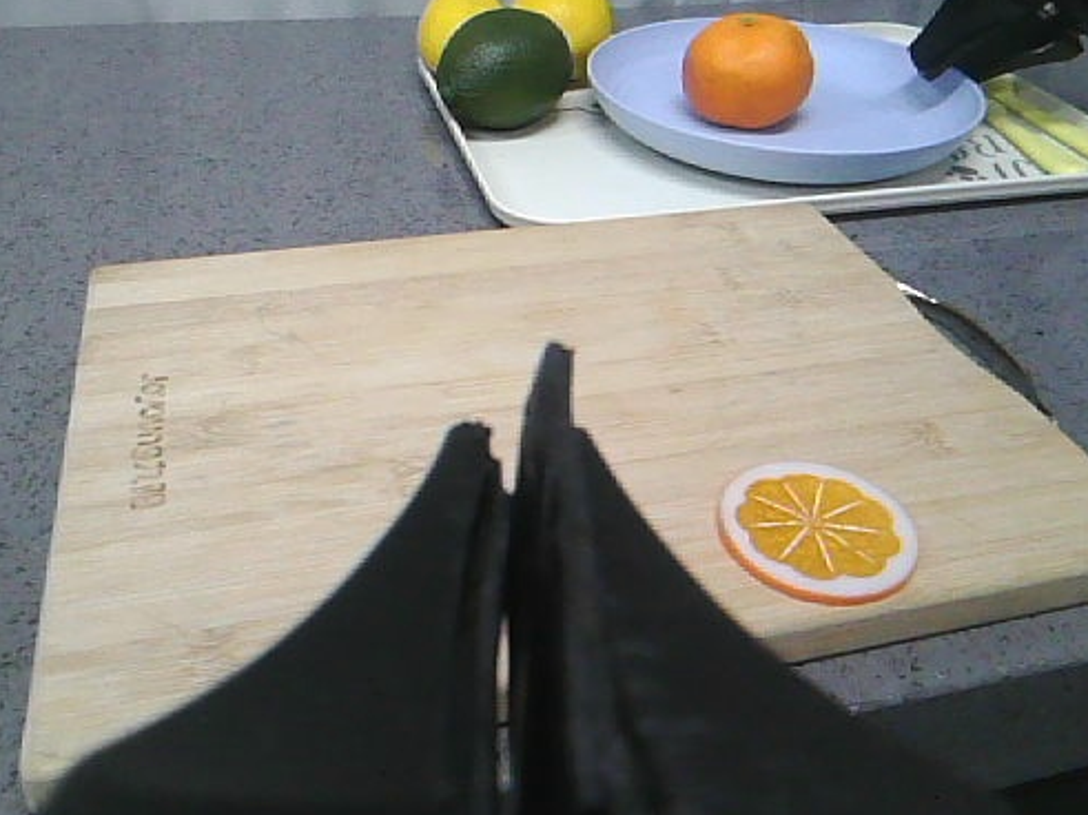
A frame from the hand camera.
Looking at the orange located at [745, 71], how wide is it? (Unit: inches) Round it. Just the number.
3
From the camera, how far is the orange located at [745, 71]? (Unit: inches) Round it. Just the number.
23
